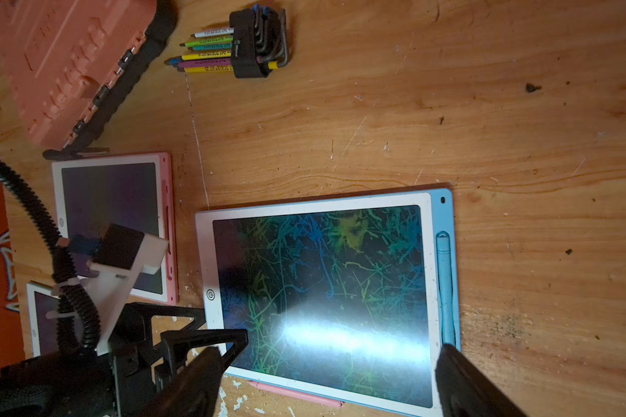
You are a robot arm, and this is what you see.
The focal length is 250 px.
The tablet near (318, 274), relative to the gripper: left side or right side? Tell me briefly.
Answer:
Left.
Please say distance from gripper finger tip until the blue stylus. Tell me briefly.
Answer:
5.7 inches.
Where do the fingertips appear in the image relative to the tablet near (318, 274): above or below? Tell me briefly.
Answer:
In the image, the fingertips are below the tablet near (318, 274).
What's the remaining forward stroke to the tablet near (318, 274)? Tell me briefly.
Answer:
5.4 inches along the approach axis.
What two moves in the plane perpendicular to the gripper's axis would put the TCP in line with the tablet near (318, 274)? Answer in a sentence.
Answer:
Shift 0.5 inches to the left and 2.8 inches down.
